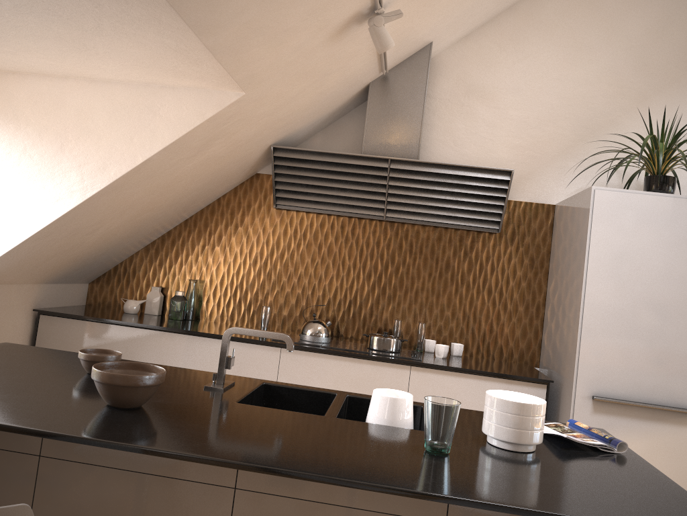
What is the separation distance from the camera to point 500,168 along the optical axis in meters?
3.66

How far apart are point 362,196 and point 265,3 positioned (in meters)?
1.81

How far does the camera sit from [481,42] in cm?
410

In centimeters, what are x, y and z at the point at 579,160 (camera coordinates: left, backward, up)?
(-158, -397, 48)

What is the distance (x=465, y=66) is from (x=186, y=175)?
6.69 ft

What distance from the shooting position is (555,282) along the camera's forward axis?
147 inches

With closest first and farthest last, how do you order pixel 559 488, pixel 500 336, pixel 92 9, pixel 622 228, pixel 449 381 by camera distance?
pixel 559 488
pixel 92 9
pixel 622 228
pixel 449 381
pixel 500 336

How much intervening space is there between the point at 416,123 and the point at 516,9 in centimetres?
115

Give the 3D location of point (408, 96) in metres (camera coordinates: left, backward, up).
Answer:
(-0.42, -3.81, 0.87)

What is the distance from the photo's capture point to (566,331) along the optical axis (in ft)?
11.0

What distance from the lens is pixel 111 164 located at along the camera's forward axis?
2.97 m

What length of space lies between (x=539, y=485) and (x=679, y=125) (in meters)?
3.29

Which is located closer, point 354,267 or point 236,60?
point 236,60

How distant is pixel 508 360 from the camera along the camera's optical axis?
391 centimetres

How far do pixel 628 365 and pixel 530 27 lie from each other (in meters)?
2.32

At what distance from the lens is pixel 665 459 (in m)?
3.04

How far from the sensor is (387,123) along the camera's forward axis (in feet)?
12.5

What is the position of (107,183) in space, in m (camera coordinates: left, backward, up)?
(1.18, -2.96, 0.24)

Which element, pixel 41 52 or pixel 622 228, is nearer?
pixel 41 52

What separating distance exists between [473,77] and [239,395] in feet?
9.50

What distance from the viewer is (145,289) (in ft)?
13.8

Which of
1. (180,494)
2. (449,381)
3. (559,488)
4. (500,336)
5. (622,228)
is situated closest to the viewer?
(559,488)

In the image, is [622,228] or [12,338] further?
[12,338]
